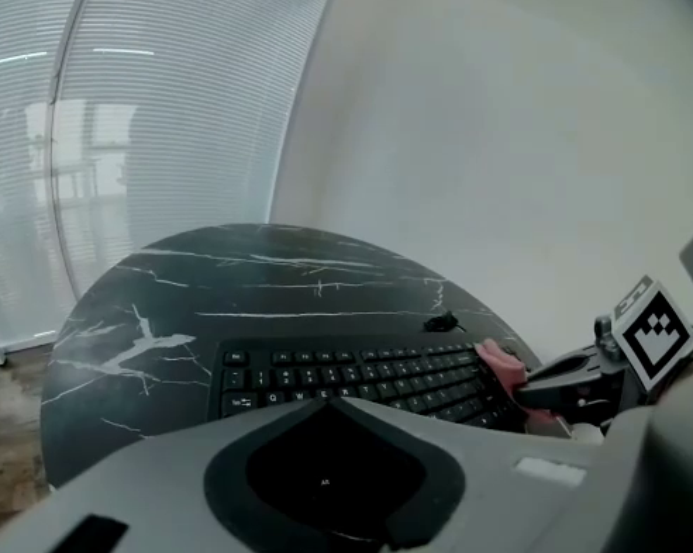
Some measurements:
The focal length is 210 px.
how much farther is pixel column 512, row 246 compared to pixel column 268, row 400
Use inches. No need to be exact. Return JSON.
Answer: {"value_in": 22}
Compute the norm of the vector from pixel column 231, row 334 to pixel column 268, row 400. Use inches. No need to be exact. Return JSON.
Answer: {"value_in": 4}
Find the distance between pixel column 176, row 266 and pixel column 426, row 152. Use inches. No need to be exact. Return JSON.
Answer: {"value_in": 39}
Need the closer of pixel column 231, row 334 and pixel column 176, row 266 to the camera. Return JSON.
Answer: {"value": "pixel column 231, row 334"}
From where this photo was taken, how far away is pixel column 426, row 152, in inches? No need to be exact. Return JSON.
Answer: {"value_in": 33}
